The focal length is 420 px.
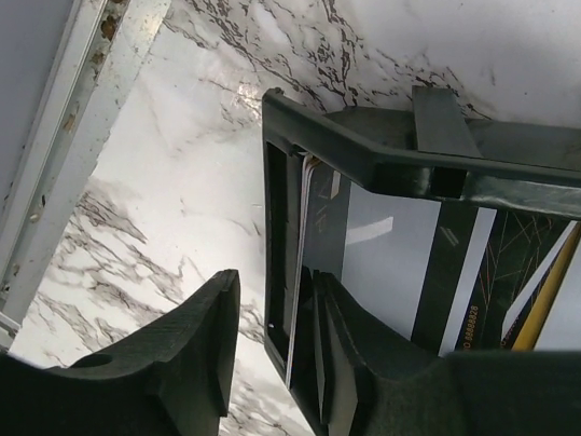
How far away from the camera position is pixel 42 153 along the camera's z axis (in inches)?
9.48

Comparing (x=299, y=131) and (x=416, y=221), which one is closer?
(x=299, y=131)

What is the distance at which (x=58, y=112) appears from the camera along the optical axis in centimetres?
22.5

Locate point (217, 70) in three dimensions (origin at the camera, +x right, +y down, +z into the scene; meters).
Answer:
(-0.030, -0.059, 0.172)

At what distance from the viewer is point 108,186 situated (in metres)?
0.21

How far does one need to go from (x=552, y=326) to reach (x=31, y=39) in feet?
0.83

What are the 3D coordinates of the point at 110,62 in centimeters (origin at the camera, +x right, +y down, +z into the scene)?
(-8.6, -7.4, 20.2)

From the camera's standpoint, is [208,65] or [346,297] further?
[208,65]

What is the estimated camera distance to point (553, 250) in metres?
0.15

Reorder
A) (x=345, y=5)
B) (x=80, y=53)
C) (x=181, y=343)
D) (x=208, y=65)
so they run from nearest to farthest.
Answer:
(x=181, y=343) < (x=345, y=5) < (x=208, y=65) < (x=80, y=53)

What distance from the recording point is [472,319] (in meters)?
0.17

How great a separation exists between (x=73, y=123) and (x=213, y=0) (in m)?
0.11

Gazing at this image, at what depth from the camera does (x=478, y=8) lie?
141 mm

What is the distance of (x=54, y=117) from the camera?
22.7cm

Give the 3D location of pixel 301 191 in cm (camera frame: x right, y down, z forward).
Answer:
(0.3, -0.8, 13.2)

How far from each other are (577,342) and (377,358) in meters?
0.14

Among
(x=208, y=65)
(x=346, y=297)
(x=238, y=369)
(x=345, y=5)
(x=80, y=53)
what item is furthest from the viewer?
(x=238, y=369)

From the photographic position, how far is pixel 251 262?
216 mm

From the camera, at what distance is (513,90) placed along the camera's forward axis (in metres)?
0.15

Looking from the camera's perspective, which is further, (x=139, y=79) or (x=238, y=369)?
(x=238, y=369)

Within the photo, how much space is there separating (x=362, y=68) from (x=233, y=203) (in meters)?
0.08

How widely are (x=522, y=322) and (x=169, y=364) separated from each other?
0.14 meters

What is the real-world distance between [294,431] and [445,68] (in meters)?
0.24
